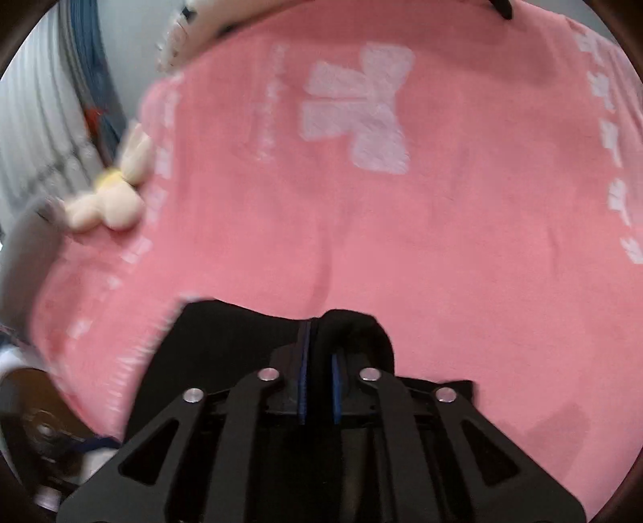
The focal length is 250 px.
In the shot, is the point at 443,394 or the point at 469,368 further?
the point at 469,368

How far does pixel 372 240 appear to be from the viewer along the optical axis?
1.235 ft

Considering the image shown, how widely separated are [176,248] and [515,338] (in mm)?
620

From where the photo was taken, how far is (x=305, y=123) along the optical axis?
0.43 metres

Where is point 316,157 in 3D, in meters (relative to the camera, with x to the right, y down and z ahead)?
(-0.008, -0.194, 0.432)

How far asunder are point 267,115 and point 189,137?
0.792 ft

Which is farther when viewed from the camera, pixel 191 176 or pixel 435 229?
pixel 191 176

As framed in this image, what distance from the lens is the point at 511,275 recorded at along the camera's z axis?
0.774 feet

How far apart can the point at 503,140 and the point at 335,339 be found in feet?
1.41

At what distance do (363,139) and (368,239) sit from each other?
0.18 m

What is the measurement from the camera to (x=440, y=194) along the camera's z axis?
1.116 ft

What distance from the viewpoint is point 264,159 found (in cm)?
46.2

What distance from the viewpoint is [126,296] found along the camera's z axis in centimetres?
44.2

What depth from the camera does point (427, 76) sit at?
324mm

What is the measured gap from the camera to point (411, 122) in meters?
0.36

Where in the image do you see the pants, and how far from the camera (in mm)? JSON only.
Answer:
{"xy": [354, 329], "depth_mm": 99}

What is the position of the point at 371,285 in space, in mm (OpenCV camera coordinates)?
(66, 30, 318)

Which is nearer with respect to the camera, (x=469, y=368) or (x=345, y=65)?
(x=469, y=368)
